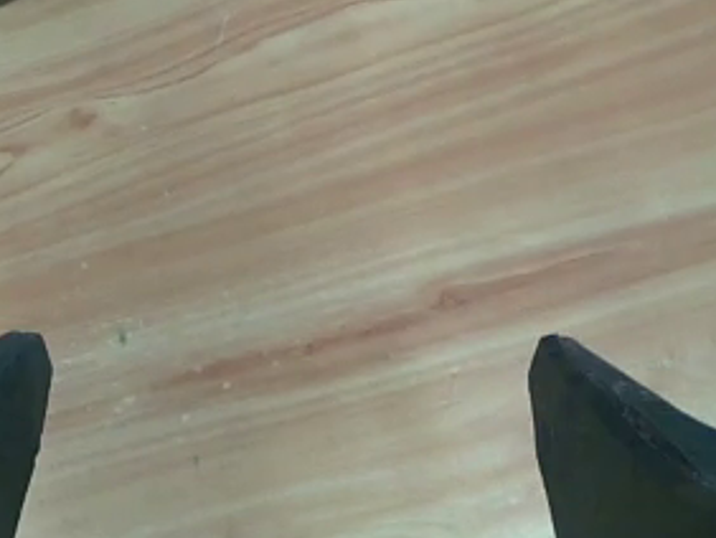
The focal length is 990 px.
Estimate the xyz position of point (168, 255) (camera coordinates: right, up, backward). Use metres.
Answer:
(-0.073, 0.006, -0.378)

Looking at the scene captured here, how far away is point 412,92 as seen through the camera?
386 millimetres

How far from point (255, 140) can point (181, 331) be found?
79mm

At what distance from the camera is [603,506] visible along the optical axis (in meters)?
0.12

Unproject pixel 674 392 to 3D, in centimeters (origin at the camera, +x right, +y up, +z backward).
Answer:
(11.6, -4.5, -36.7)

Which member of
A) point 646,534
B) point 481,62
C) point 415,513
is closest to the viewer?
point 646,534

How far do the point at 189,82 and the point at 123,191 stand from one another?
5.1 centimetres

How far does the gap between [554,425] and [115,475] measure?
26.1cm

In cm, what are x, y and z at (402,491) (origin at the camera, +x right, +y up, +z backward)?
(1.6, -8.0, -36.3)

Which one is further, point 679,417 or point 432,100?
point 432,100

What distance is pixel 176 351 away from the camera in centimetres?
37.2

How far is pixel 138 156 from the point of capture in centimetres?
38.4

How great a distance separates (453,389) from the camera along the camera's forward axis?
1.207 ft

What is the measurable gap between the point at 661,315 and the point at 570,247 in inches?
1.65

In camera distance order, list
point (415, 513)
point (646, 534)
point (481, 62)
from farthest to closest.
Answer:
point (481, 62), point (415, 513), point (646, 534)

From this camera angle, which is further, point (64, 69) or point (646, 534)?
point (64, 69)

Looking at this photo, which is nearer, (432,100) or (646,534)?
(646,534)

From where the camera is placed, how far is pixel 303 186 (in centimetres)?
38.1

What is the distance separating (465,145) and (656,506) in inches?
11.55

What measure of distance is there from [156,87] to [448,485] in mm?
190

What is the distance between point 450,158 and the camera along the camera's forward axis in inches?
15.01

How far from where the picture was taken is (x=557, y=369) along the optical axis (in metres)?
0.14

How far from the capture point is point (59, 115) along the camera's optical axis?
387 millimetres
